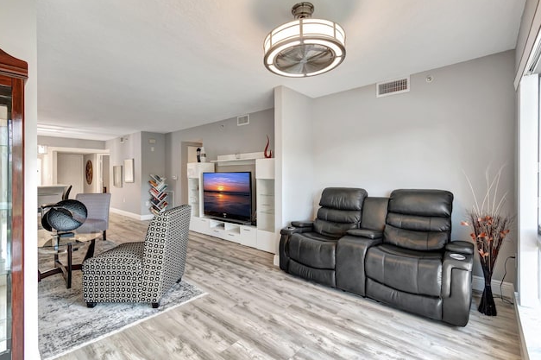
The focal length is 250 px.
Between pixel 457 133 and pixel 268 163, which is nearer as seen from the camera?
pixel 457 133

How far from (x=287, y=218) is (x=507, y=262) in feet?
8.20

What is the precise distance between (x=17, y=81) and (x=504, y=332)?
3.78 metres

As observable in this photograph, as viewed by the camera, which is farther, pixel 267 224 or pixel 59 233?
pixel 267 224

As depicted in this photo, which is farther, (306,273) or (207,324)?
(306,273)

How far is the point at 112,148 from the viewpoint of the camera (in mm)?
8578

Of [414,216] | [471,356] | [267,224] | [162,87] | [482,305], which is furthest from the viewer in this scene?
[267,224]

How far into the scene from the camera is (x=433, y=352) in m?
1.83

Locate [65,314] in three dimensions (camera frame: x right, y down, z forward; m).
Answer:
(-1.92, 1.26, 2.35)

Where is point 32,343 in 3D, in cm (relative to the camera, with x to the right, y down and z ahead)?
(-150, 103, 159)

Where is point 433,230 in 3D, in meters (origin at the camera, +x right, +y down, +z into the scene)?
(1.74, 0.53, 2.65)

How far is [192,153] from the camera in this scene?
773cm

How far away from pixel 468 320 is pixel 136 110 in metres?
5.69

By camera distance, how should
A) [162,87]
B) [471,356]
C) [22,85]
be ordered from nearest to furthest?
1. [22,85]
2. [471,356]
3. [162,87]

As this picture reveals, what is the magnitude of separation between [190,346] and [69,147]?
29.5 feet

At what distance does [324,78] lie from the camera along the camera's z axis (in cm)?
335

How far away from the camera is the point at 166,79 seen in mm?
3360

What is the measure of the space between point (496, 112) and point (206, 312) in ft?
12.0

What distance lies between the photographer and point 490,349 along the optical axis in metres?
1.85

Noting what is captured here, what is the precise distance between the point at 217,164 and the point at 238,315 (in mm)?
4040

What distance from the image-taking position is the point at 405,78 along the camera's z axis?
10.6 ft

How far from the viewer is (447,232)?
8.50ft

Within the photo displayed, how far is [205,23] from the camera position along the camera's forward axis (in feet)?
6.86
